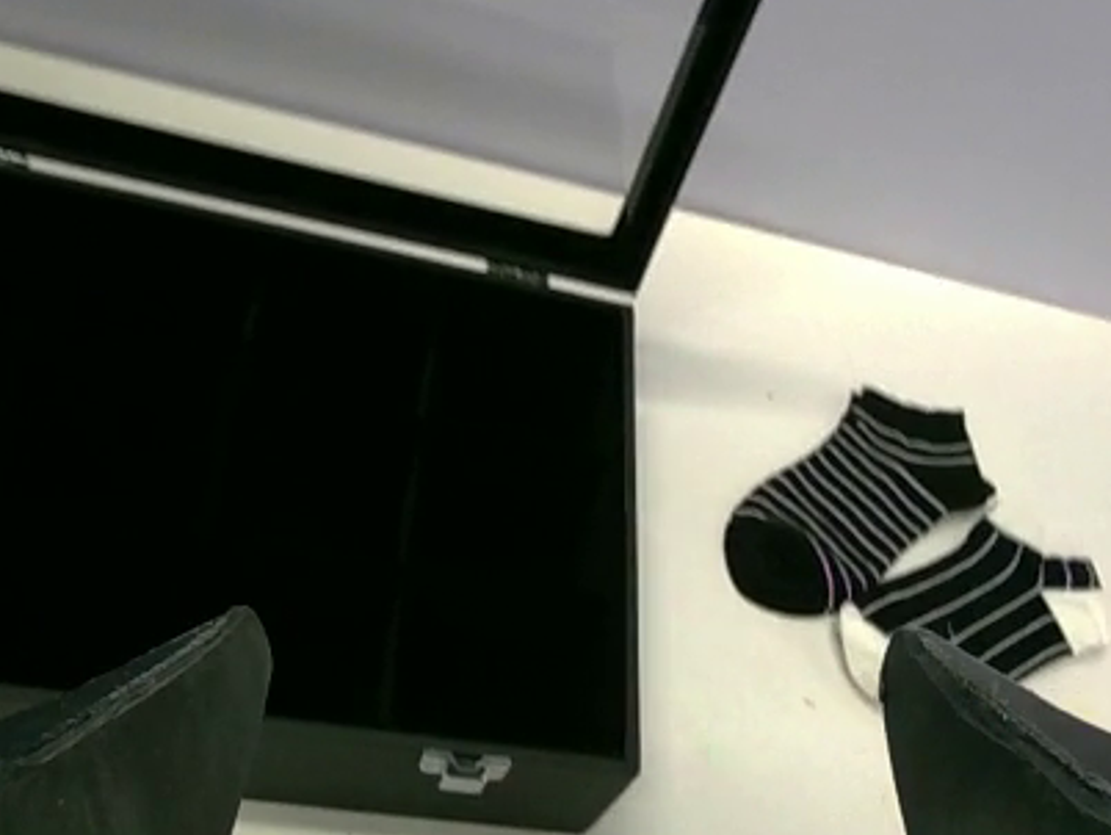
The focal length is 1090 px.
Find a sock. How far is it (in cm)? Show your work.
Position in the image: (824, 526)
Edge pixels: (813, 452), (891, 559)
Size in the image = sqrt((891 - 813)**2 + (559 - 452)**2) = 132 px
True size ~ 7.5 cm
Distance from the camera = focal length * true size / size in the image = 1090 * 7.5 / 132 = 61.9 cm
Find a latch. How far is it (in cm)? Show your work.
Position in the image: (462, 775)
Edge pixels: (420, 769), (505, 777)
Size in the image = sqrt((505 - 420)**2 + (777 - 769)**2) = 85 px
True size ~ 3.1 cm
Distance from the camera = focal length * true size / size in the image = 1090 * 3.1 / 85 = 39.8 cm
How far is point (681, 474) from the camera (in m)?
0.582
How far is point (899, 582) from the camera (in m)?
0.575
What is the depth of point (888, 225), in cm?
71.9
